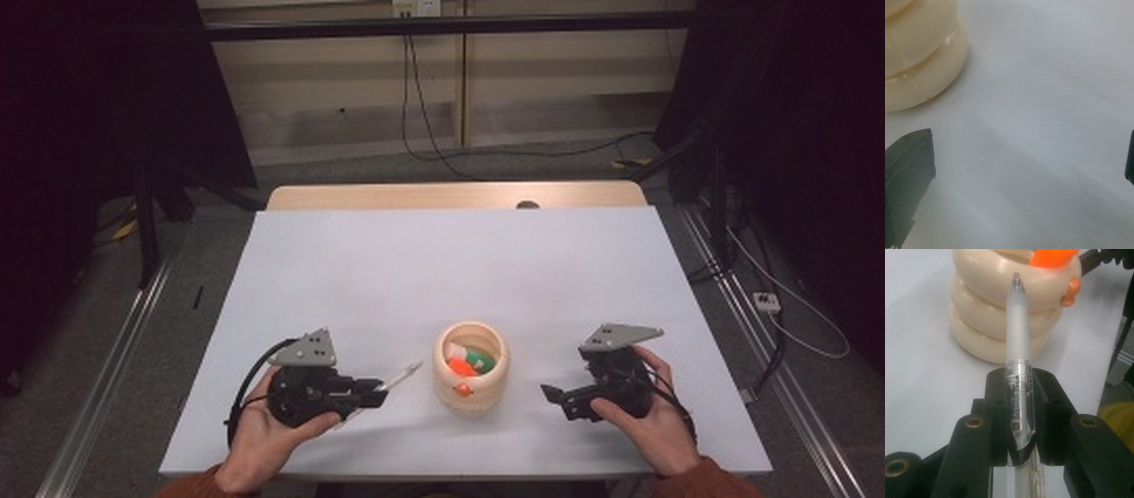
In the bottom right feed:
(1) If I'm looking through this camera, how far away is the translucent white pen at pixel (1017,347)?
Solution: 12.2cm
(2) What distance is the surface at (1041,404) from the camera at?
Solution: 8.6cm
(3) How far is the surface at (1043,358) from me, looking through this camera?
Solution: 24.4cm
